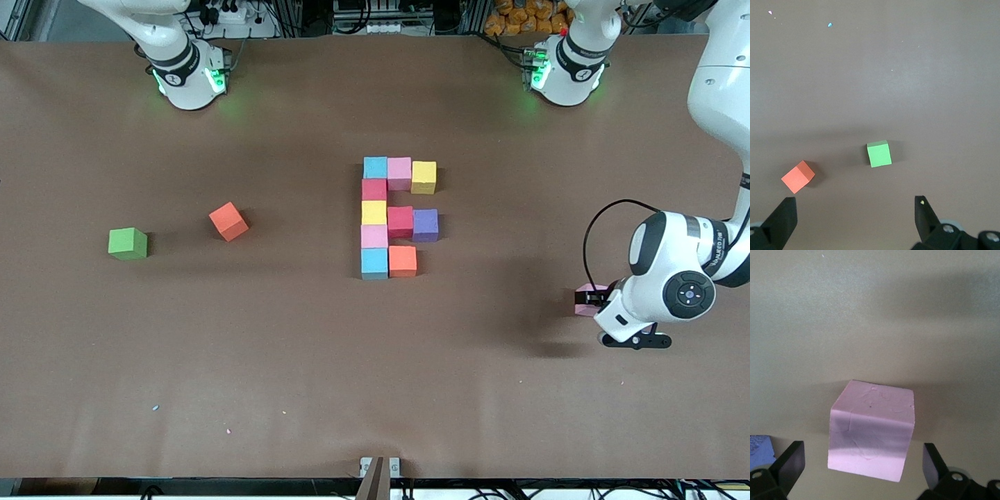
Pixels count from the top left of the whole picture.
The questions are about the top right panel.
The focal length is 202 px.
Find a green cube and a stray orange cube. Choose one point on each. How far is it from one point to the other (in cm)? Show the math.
Green cube: pixel (879, 154), depth ≈ 56.3 cm
Stray orange cube: pixel (798, 176), depth ≈ 57.5 cm
Offset in the image plane ≈ 24.1 cm
Depth offset = 57.5 - 56.3 = 1.2 cm
Total distance = √(offset in the image plane² + depth offset²) = √(24.1² + 1.2²) = 24.1 cm
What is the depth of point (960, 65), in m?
0.586
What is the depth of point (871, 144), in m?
0.609
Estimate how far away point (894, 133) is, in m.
0.614
